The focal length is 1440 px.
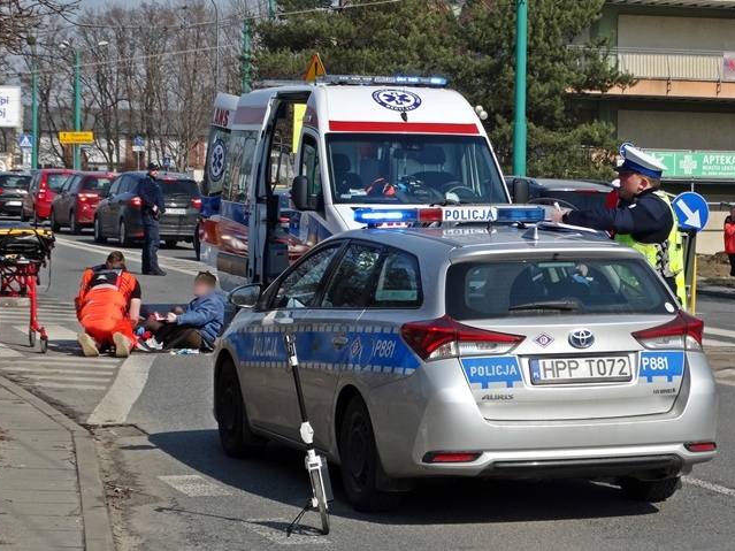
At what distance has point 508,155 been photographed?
152 ft

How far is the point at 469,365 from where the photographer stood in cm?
736

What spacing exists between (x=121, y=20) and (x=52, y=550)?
6946 cm

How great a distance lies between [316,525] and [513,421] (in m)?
1.24

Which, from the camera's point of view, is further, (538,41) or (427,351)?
(538,41)

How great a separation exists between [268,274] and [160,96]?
203ft

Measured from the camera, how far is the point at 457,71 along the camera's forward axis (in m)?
44.4

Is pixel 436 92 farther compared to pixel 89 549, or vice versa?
pixel 436 92

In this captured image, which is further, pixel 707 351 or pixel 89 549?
pixel 707 351

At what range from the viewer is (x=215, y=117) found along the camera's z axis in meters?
21.1

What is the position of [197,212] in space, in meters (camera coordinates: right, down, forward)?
(-4.06, -1.51, 34.41)

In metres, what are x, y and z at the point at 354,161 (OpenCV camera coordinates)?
(-0.13, -1.17, 14.78)

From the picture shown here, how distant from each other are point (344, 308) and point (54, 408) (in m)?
4.52

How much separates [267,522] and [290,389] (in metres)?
1.11

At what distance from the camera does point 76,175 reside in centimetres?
4139

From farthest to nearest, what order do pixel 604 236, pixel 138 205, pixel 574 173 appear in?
1. pixel 574 173
2. pixel 138 205
3. pixel 604 236

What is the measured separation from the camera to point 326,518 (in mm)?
7366

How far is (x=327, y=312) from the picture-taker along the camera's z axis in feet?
28.2

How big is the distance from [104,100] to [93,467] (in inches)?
2851

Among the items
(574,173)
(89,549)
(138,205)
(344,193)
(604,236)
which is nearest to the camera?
(89,549)

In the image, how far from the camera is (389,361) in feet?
25.1

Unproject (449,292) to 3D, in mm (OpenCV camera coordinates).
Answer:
(430, 91, 7590)

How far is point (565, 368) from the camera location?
7.43 metres
